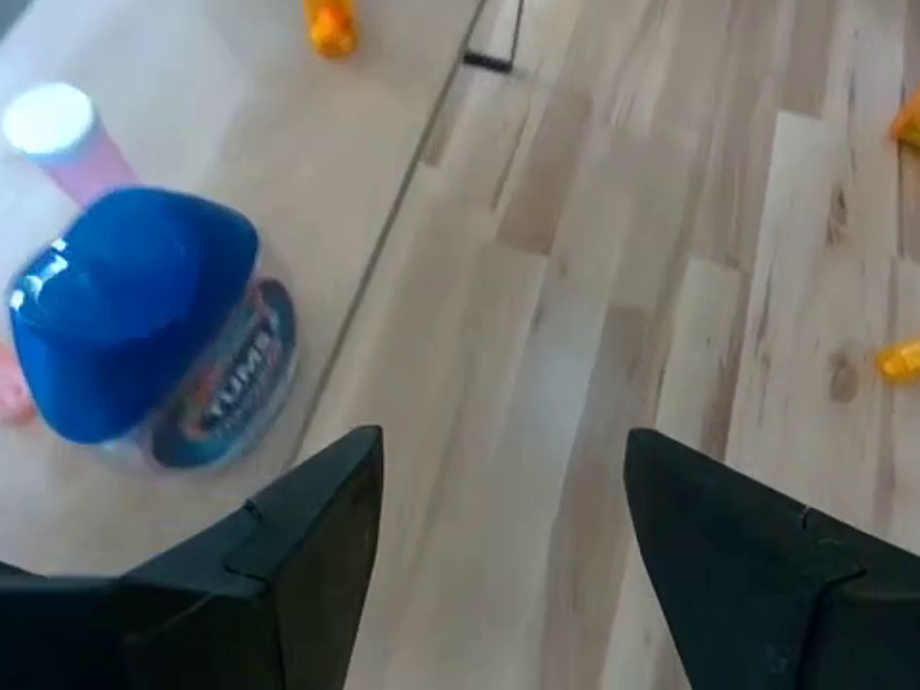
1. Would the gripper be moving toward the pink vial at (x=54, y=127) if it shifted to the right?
no
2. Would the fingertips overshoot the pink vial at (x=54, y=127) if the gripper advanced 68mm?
no
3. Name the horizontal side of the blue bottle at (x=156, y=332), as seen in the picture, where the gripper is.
right
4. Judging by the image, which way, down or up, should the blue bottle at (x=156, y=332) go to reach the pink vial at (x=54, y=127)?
up
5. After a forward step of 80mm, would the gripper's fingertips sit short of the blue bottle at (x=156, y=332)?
no
